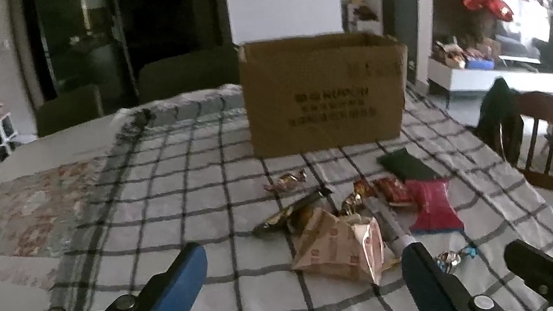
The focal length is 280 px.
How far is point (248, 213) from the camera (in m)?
0.318
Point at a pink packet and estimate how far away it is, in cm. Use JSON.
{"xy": [435, 209], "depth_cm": 26.7}
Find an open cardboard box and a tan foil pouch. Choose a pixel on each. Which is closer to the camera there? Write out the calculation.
Open cardboard box: pixel (323, 93), depth ≈ 36.0 cm
Tan foil pouch: pixel (339, 248), depth ≈ 23.1 cm
Compare the depths: 23.1 < 36.0
Answer: tan foil pouch
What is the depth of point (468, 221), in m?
0.269
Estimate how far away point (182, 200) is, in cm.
34.5
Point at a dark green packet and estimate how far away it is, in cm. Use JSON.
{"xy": [405, 166], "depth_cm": 35.1}
